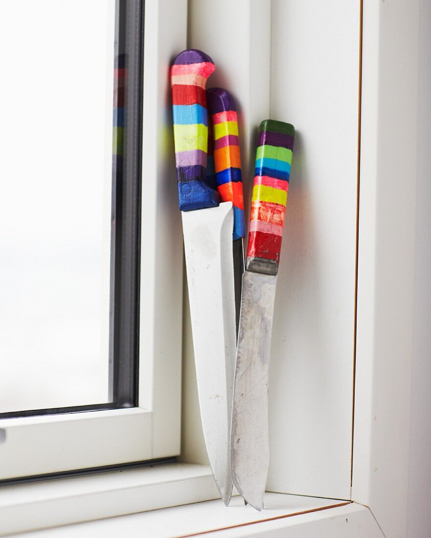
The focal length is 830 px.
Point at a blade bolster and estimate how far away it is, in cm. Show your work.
Position in the image: (262, 265)
Edge pixels: (247, 262), (278, 268)
Size in the image = sqrt((278 - 247)**2 + (268 - 262)**2) = 32 px
True size ~ 2.2 cm
Depth = focal length * true size / size in the image = 830 * 2.2 / 32 = 57.1 cm
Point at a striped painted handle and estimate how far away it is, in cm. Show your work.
Position in the image: (192, 129)
Edge pixels: (188, 50), (194, 209)
Size in the image = sqrt((194 - 188)**2 + (209 - 50)**2) = 159 px
True size ~ 11.4 cm
Depth = focal length * true size / size in the image = 830 * 11.4 / 159 = 59.5 cm
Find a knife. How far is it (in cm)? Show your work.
Position in the image: (206, 262)
Edge pixels: (190, 49), (226, 501)
Size in the image = sqrt((226 - 190)**2 + (501 - 49)**2) = 453 px
True size ~ 31.8 cm
Depth = focal length * true size / size in the image = 830 * 31.8 / 453 = 58.3 cm
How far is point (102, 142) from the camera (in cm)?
63.6
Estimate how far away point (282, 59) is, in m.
0.629
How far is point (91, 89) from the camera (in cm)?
63.2
